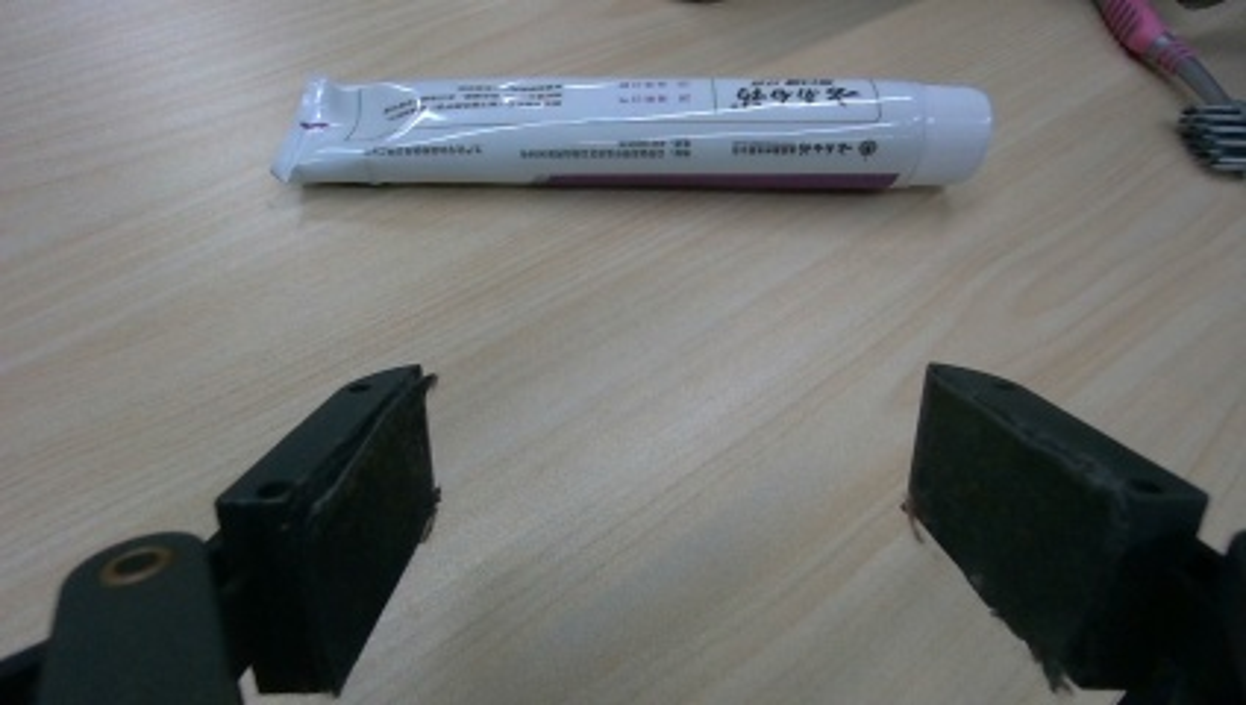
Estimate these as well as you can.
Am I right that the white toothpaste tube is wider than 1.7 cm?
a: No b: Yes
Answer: b
